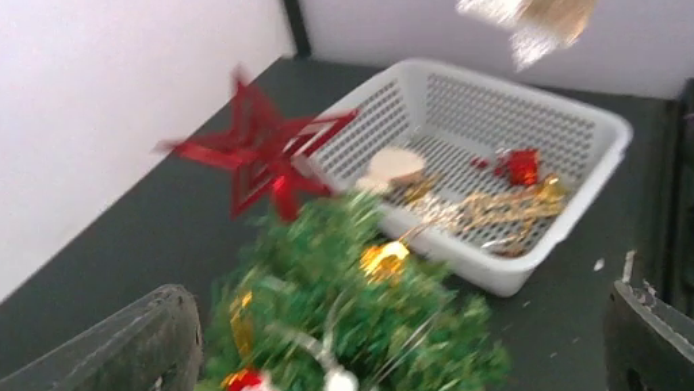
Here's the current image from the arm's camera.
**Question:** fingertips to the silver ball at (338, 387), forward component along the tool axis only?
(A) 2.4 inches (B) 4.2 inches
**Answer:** B

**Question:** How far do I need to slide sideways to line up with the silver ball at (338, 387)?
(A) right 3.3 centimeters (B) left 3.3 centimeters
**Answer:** B

